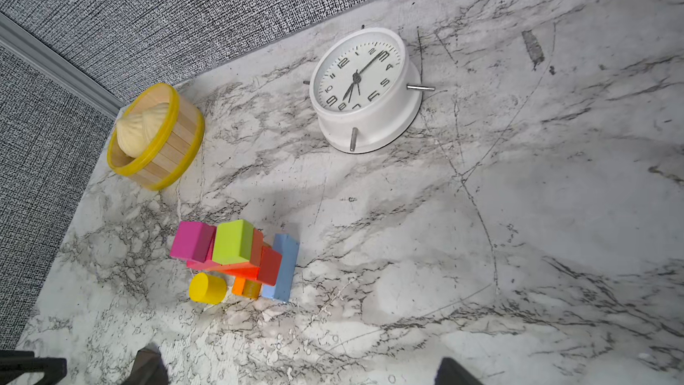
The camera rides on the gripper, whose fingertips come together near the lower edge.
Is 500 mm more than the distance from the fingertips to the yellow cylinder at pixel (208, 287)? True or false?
true
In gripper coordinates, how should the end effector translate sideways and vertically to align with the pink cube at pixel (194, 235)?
left 86 mm / down 27 mm
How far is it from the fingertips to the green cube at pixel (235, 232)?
about 149 mm
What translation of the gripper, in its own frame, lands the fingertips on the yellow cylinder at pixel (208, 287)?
left 101 mm / down 113 mm / forward 178 mm
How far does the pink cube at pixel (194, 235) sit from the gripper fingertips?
about 163 mm
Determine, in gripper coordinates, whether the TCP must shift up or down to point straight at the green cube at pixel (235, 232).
down
